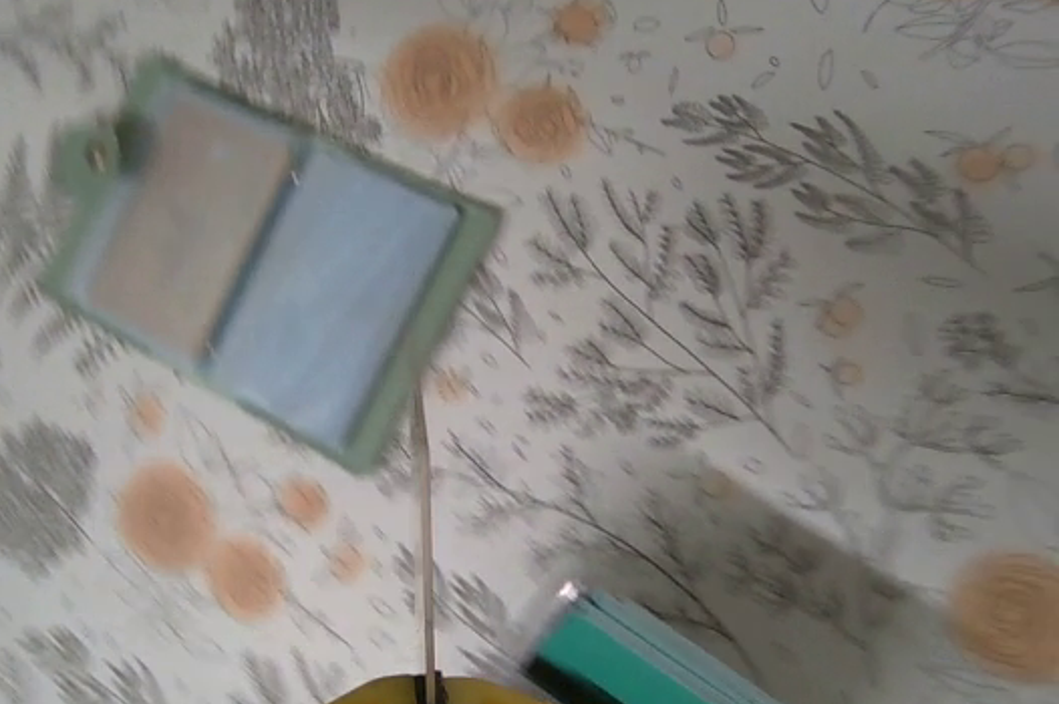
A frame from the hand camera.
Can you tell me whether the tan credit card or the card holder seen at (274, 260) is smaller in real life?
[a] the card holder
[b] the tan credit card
b
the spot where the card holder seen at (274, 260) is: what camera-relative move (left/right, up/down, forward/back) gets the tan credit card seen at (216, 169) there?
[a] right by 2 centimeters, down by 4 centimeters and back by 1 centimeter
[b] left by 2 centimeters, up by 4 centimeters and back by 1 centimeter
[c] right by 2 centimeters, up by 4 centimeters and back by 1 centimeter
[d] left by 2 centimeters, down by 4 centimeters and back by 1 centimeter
a
